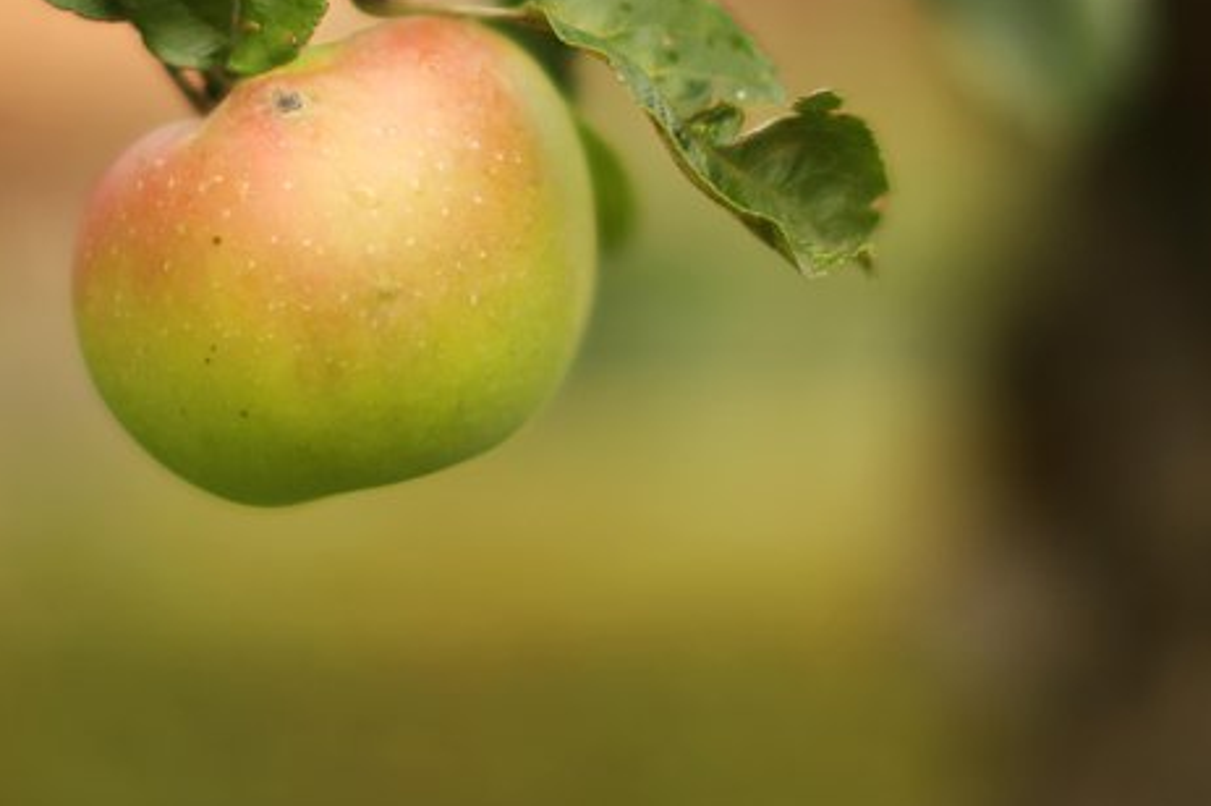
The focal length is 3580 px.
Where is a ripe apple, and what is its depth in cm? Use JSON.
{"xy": [341, 268], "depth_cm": 43.5}
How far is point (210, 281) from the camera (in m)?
0.436
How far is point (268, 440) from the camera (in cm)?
43.7
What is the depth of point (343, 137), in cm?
43.8
